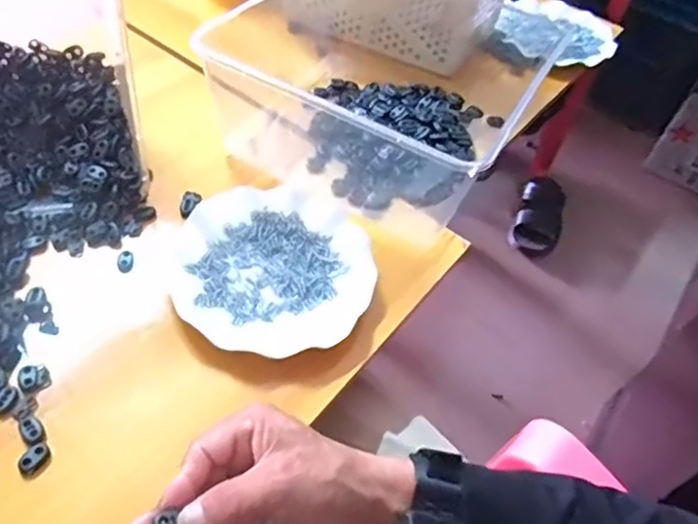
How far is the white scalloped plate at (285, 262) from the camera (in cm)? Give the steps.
Opposite edges: (170, 273), (377, 273)
Real size ≈ 19.1 cm
Apparent size = 377 - 170 = 207 px
Focal length ≈ 580 px
Distance = focal length × real size / apparent size = 580 × 19.1 / 207 = 53.5 cm
